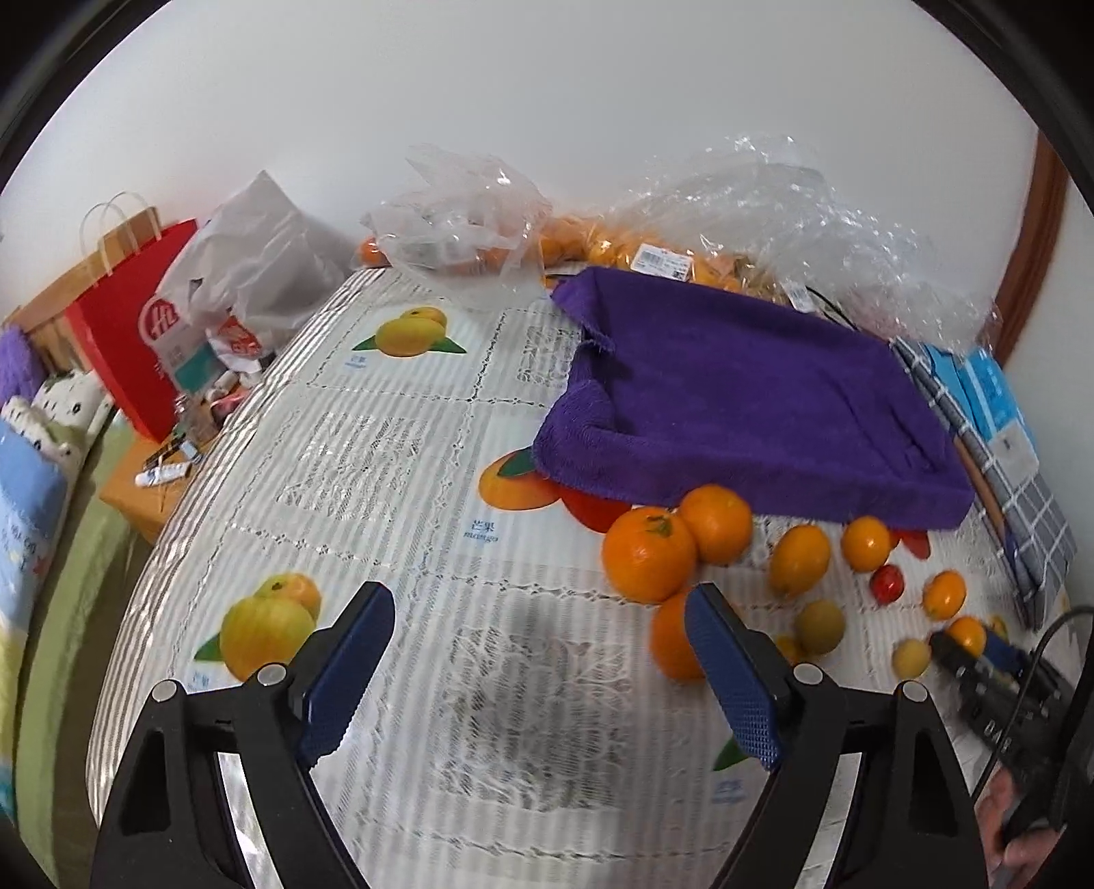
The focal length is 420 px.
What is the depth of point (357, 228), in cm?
47.1
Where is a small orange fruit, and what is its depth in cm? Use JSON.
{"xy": [647, 554], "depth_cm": 16.7}
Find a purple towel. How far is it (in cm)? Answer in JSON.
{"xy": [692, 387], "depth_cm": 28.2}
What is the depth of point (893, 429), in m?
0.272
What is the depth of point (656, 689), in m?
0.158
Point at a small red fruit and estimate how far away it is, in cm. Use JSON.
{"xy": [887, 581], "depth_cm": 17.6}
